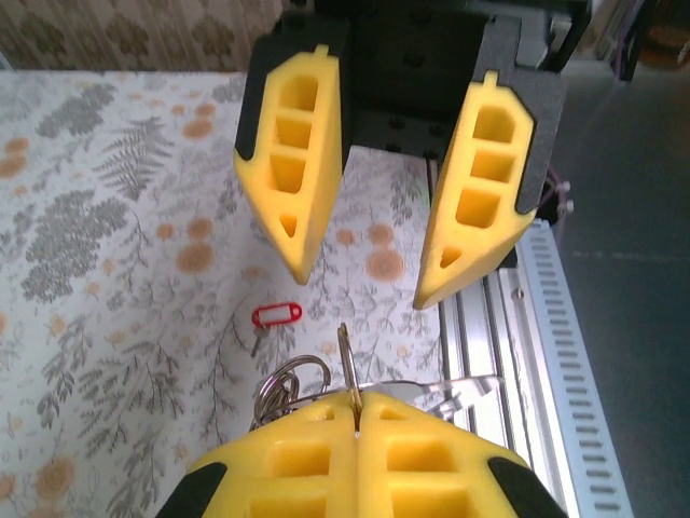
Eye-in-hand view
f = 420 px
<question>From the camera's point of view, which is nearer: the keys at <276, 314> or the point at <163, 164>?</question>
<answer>The keys at <276, 314>.</answer>
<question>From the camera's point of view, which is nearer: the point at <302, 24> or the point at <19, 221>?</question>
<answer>The point at <302, 24>.</answer>
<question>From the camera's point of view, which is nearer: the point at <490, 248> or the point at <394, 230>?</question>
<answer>The point at <490, 248>.</answer>
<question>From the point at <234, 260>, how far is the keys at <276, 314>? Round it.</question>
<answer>0.08 metres.</answer>
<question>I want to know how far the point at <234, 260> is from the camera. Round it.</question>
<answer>0.45 metres.</answer>
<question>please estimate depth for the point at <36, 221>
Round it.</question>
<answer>0.48 metres.</answer>
